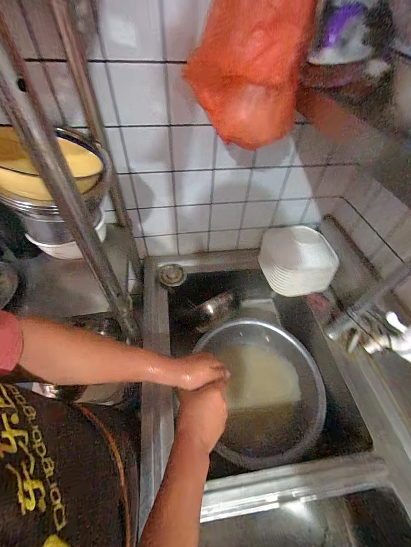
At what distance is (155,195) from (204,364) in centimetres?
43.1

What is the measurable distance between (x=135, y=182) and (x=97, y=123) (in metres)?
0.14

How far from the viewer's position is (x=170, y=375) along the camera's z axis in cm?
39.4

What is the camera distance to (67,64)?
1.221 ft

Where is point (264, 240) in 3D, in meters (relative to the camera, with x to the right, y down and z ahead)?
(0.181, -0.100, 0.722)

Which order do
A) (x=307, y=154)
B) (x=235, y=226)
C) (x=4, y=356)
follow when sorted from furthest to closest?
(x=235, y=226)
(x=307, y=154)
(x=4, y=356)

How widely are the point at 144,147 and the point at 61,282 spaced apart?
35.3 cm

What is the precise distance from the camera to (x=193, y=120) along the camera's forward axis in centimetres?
47.8

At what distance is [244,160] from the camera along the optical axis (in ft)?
1.85

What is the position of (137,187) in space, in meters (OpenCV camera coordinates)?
(-0.166, -0.213, 0.584)

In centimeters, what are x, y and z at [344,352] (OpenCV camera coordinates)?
(34.8, 19.9, 59.2)

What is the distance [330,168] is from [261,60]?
0.39 metres

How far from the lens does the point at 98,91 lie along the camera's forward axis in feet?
1.35

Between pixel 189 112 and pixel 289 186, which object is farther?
pixel 289 186

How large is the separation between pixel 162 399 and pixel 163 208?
468 millimetres

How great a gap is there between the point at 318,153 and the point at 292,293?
1.191 feet

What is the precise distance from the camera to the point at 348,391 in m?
0.56

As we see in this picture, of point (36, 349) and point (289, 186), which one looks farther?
point (289, 186)

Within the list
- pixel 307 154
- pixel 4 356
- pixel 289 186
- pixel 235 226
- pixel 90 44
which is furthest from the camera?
pixel 235 226

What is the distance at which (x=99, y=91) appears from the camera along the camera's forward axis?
415 millimetres

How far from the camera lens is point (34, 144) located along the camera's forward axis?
0.735 ft

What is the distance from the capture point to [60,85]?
1.326ft

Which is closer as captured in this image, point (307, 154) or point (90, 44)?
point (90, 44)
